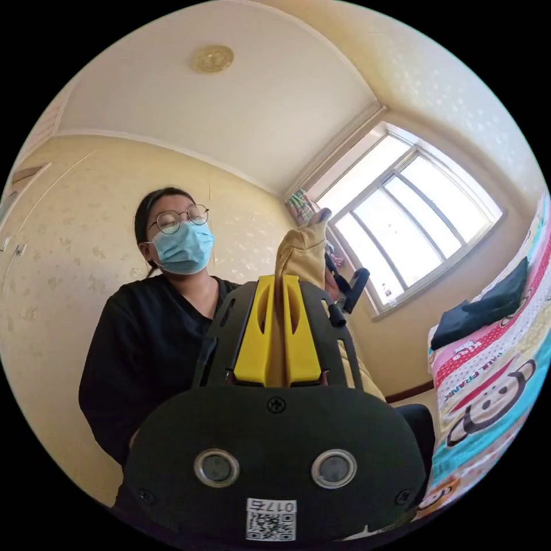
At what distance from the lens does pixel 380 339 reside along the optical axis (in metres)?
1.46

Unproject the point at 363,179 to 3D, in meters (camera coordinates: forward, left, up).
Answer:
(1.958, -1.341, 1.551)

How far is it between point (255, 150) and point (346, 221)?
180.4 cm

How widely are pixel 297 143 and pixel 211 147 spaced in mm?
1357

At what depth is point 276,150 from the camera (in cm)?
209.6

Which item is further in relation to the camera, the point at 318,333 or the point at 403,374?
the point at 403,374

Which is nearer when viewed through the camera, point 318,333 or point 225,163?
point 318,333

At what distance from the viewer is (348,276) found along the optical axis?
1.84 m

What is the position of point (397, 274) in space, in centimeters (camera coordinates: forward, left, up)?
(152.1, -139.0, 7.9)

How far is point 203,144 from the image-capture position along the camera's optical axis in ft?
5.74

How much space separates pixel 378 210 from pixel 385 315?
134.6 centimetres

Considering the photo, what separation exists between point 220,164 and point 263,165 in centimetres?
70.7

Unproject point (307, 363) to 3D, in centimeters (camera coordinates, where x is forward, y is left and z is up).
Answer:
(6.3, -1.4, -3.5)

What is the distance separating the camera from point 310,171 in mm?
2404

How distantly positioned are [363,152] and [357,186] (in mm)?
665

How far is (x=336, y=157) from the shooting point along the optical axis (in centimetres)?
202.9

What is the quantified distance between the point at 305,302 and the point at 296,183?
124.70 inches

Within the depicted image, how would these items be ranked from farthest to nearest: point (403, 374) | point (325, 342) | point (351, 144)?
1. point (351, 144)
2. point (403, 374)
3. point (325, 342)

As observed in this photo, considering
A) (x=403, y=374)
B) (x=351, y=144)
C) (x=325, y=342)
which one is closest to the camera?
(x=325, y=342)

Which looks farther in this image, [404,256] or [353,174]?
[353,174]

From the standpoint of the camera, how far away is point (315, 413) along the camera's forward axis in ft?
0.14

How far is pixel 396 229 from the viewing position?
156.6 centimetres

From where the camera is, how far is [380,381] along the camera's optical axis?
1344 millimetres
